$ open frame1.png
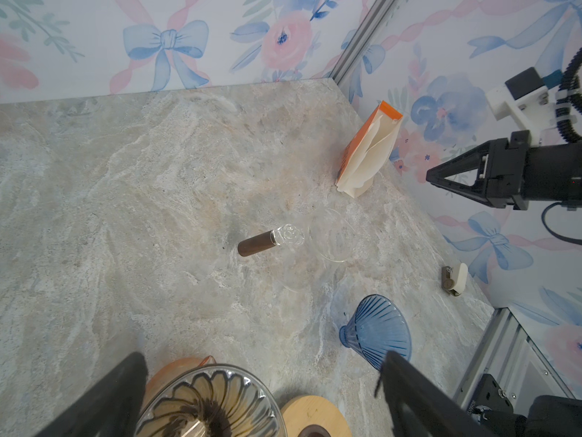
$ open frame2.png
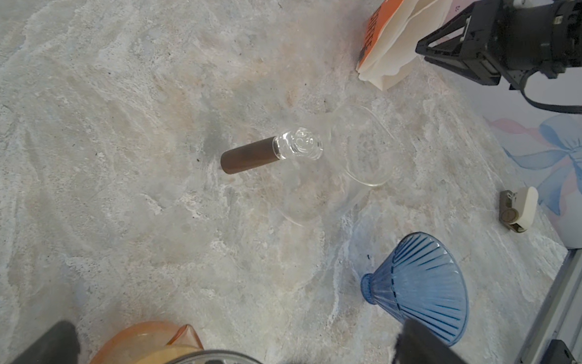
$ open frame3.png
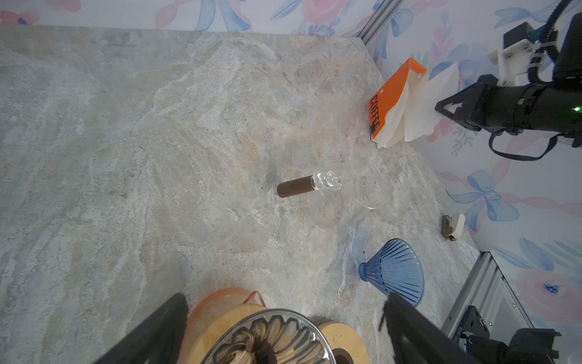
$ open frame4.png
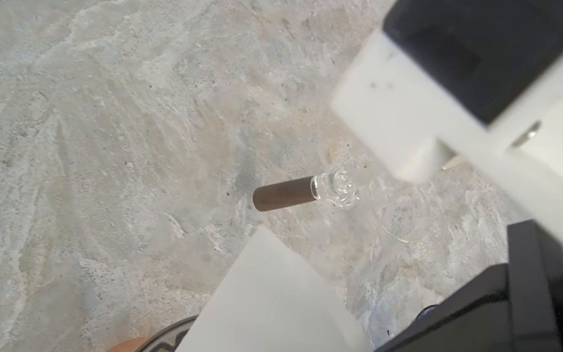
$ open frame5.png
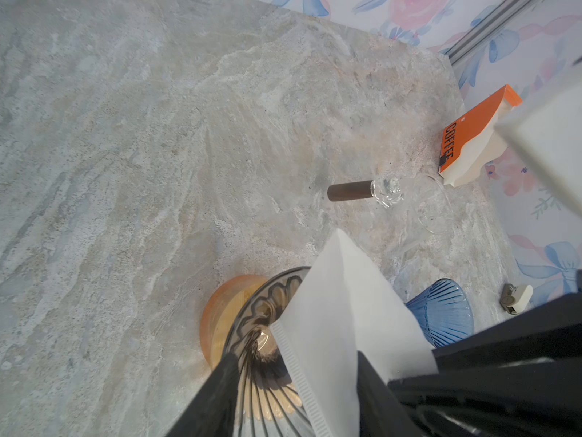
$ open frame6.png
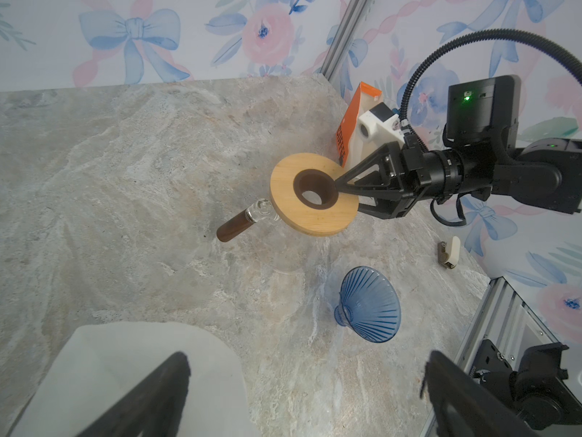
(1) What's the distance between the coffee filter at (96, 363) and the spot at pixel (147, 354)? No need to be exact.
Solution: Just about 2 cm.
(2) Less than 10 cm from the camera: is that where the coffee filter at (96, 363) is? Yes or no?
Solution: no
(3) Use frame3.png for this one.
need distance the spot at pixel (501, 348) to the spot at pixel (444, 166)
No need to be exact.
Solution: 43 cm or so.
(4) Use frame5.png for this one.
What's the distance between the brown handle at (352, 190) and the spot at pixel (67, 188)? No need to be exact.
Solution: The distance is about 31 cm.
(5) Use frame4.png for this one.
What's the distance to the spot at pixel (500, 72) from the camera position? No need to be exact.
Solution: Estimated at 8 cm.
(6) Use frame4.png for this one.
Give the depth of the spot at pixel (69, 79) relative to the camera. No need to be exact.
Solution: Estimated at 36 cm.
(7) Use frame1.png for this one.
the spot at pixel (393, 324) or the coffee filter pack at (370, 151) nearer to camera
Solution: The spot at pixel (393, 324) is nearer the lens.
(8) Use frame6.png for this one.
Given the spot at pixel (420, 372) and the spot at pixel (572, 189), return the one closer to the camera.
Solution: That would be the spot at pixel (572, 189).
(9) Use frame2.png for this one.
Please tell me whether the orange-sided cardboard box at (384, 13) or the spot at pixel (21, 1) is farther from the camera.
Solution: My answer is the orange-sided cardboard box at (384, 13).
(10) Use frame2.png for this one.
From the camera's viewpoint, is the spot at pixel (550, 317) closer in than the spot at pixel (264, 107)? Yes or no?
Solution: no
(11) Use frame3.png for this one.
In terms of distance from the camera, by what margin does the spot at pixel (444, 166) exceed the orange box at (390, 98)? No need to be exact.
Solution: Estimated 15 cm.
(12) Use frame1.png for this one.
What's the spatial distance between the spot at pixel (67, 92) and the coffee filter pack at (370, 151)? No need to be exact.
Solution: The distance is about 53 cm.
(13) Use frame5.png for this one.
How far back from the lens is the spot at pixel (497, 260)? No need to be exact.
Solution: The depth is 55 cm.
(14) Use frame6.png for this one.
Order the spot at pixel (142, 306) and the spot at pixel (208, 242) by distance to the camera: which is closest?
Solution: Going with the spot at pixel (142, 306).
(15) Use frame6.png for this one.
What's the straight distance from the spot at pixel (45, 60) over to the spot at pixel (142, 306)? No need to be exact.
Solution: Just about 37 cm.
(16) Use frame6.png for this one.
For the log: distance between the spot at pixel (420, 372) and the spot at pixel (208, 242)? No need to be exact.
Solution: Somewhere around 39 cm.
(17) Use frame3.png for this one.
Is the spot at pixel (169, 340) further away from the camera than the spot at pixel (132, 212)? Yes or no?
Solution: no
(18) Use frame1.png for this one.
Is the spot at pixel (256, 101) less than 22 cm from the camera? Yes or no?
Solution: no
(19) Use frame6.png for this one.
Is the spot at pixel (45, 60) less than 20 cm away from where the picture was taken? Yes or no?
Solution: no
